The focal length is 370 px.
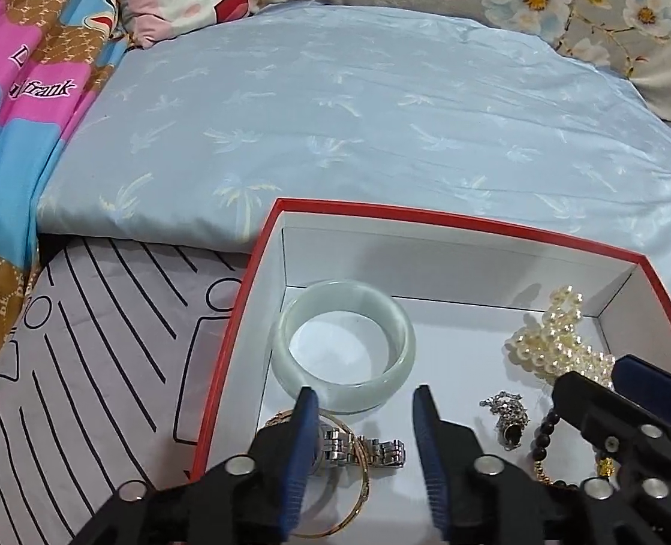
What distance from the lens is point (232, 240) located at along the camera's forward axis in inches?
8.34

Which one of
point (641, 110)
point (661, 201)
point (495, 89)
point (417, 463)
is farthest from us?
point (641, 110)

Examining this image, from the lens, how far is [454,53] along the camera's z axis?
55.5 cm

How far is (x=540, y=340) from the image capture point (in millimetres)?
182

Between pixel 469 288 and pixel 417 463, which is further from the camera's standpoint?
pixel 469 288

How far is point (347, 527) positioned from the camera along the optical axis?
13.1 centimetres

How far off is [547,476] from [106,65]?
2.135ft

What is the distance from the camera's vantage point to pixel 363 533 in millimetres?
130

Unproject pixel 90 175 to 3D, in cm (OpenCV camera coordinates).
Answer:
(-19.0, -7.8, 23.4)

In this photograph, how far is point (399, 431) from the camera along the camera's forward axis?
0.164 metres

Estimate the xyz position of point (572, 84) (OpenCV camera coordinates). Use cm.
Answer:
(46.3, -39.2, 55.9)

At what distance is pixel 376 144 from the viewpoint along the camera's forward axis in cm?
27.7

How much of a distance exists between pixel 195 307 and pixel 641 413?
21.8cm

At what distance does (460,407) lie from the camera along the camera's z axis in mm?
173

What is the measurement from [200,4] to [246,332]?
2.381 feet

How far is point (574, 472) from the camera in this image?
0.143m

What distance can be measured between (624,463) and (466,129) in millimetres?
316

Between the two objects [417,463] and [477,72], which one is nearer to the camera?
[417,463]

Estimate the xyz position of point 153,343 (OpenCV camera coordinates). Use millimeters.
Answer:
(-102, 38, 186)

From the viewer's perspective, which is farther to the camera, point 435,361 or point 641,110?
point 641,110

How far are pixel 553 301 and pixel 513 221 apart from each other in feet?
0.220

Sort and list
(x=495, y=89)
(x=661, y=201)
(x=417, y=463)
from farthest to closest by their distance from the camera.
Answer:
1. (x=495, y=89)
2. (x=661, y=201)
3. (x=417, y=463)

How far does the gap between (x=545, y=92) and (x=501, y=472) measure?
24.99 inches
